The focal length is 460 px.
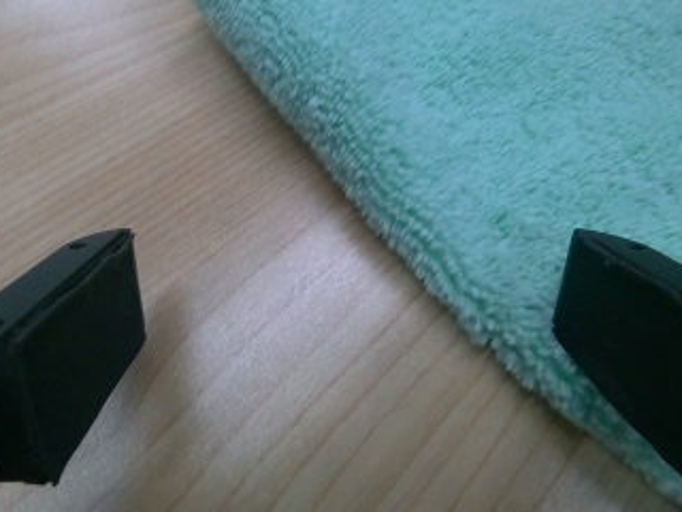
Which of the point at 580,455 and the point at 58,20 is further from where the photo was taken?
the point at 58,20

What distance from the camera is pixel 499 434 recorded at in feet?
0.325

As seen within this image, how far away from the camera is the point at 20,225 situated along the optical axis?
111 millimetres

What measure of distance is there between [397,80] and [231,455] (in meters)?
0.097

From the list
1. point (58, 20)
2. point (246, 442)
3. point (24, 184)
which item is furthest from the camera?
point (58, 20)

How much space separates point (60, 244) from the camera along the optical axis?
0.110m

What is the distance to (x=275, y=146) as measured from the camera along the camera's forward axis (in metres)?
0.125

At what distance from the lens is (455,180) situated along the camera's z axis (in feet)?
0.353

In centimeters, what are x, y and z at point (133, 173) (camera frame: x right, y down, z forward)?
(-5.5, -2.2, 11.9)

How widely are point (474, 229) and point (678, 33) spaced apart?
0.105 meters

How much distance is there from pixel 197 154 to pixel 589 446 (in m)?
0.115

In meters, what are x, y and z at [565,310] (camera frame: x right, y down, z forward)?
(0.043, 0.010, 0.090)

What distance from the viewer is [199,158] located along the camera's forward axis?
0.400 ft

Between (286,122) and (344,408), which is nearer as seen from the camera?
(344,408)

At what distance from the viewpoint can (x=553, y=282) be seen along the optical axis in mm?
99

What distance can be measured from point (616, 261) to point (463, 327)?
33mm

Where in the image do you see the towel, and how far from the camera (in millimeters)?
[531,139], 118 millimeters

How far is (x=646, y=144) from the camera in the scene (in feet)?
0.399
